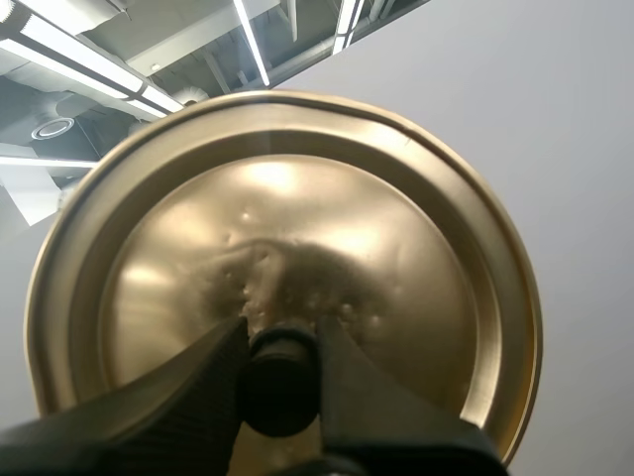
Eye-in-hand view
pixel [575, 363] range from camera: 0.41 m
pixel [564, 125] distance to camera: 0.37 m
pixel [187, 64] camera depth: 3.07 m
pixel [77, 51] to pixel [293, 48] straight line: 1.78 m
which farther pixel [570, 416] vs pixel [47, 83]: Pixel [47, 83]
pixel [77, 51] depth from viewpoint: 1.86 m
pixel [293, 48] depth estimate: 3.21 m
